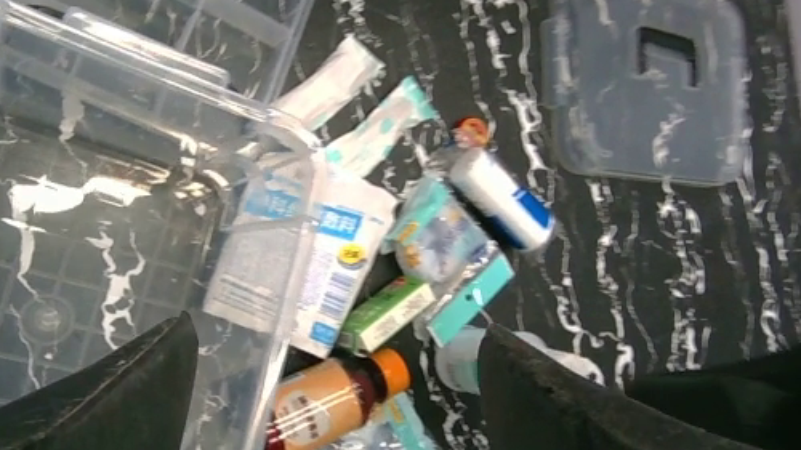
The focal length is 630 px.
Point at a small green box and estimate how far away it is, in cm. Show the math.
Position in the image: (375, 319)
Opposite edges: (343, 348), (423, 281)
Span in the image = sqrt((423 - 343)^2 + (348 - 281)^2) = 104 px
Physical span ≈ 6.4 cm
Distance = focal length * physical span / span in the image = 630 * 6.4 / 104 = 38.8 cm
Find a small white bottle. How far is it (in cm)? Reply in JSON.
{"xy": [454, 359], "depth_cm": 42.8}
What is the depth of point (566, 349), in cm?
48.9
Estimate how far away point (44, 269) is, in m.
0.32
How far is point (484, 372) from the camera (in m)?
0.14
